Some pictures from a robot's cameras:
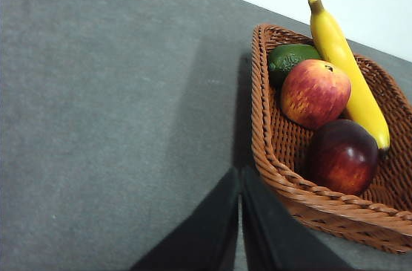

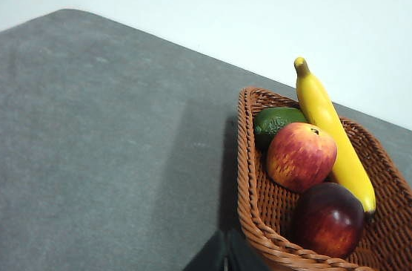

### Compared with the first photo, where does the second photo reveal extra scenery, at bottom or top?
top

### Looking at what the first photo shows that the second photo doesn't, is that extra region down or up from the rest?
down

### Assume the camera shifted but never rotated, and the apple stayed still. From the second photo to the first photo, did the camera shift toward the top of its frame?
no

